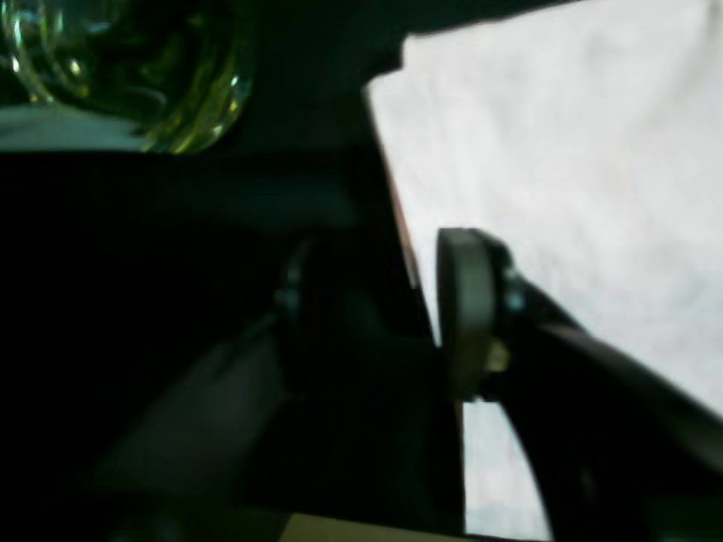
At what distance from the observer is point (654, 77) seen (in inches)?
4.61

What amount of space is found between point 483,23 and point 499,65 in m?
0.014

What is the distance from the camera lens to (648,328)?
0.139 meters

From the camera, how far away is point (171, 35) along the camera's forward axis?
161 mm

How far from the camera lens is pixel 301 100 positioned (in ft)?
0.527

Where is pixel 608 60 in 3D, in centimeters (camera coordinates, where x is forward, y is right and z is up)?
(12.0, 7.6, 6.5)

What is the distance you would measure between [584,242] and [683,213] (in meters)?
0.030

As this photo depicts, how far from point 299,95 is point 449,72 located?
58 millimetres

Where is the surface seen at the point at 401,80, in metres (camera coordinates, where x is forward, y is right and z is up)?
(0.145, 0.015, 0.068)

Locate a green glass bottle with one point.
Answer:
[129,67]

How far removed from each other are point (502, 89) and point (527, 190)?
0.114ft

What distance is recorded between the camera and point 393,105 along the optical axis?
149 mm

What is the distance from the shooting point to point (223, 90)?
165 millimetres

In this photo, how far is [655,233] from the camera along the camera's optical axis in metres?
0.128

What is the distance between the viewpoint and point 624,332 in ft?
0.464
